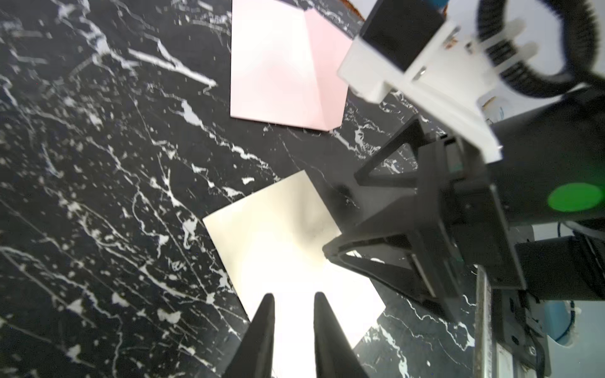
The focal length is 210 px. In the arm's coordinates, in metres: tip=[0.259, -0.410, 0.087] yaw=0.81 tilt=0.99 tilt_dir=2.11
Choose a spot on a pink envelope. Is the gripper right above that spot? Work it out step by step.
Pink envelope: at (288, 48)
Spot straight below the gripper: (257, 302)
Gap right in the image ≈ 0.017 m
Gap up in the image ≈ 0.285 m
Image right, in the arm's axes = (cos(yaw), sin(yaw)) = (cos(0.81), sin(0.81)) = (0.689, 0.724)
Image up, in the arm's axes = (-sin(yaw), cos(yaw)) = (-0.724, 0.689)
Move = gap right × image right + gap up × image up = 0.017 × (0.689, 0.724) + 0.285 × (-0.724, 0.689) = (-0.195, 0.209) m
Target = tip + move = (0.259, -0.410) + (-0.195, 0.209) = (0.064, -0.201) m
Distance to move = √((-0.195)² + 0.209²) = 0.286 m
Lined up (within 0.02 m)? 0.286 ≥ 0.02, so no
